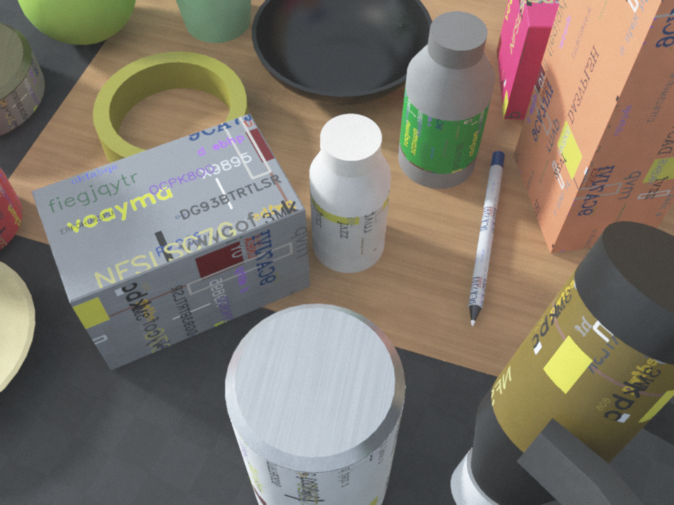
From where the picture was taken, the box near (176, 239) is about 36 cm away.
From the camera's viewpoint, the farther of the bowl near (340, 46) and pixel (368, 364) is the bowl near (340, 46).
In this image, the depth of pixel (335, 226) is roughly 41 cm.
Relative to the camera, pixel (250, 99) is deeper than the bottle near (446, 102) by 10 cm.
The vector from the bottle near (446, 102) to the box near (176, 239) has a length of 16 cm.
Out of pixel (537, 146) and pixel (318, 388), closest to the camera is pixel (318, 388).
The depth of pixel (665, 429) is 26 cm.
